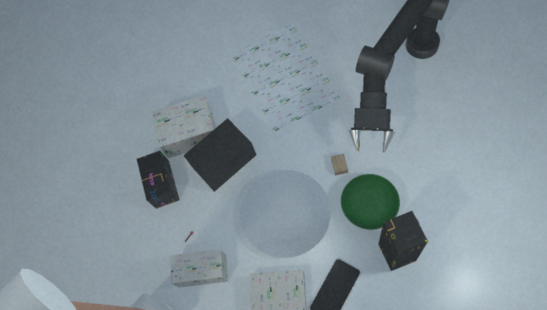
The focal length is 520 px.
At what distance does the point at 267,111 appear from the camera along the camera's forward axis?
1462 mm

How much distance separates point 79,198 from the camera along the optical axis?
1435mm

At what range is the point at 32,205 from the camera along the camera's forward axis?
1446 mm

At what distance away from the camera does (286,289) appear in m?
1.232

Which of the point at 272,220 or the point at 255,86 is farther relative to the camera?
the point at 255,86

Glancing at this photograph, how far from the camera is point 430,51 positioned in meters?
1.431

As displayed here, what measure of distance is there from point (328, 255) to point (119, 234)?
55.8 centimetres

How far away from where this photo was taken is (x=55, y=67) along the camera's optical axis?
1.623 metres

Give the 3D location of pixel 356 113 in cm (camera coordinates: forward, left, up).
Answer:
(126.8, -20.4, 10.2)

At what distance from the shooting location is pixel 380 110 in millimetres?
1247

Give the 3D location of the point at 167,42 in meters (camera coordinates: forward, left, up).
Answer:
(1.603, 0.331, 0.350)

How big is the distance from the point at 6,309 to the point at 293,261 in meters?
0.773

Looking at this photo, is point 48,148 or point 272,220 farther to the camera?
point 48,148

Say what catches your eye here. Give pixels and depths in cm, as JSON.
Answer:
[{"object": "block", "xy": [339, 164], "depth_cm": 134.6}, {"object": "phone", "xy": [335, 290], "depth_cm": 124.1}, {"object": "box", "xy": [220, 154], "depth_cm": 133.1}]

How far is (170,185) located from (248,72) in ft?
1.366

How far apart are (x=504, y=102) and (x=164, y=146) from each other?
913 mm

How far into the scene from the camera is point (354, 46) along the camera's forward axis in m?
1.508
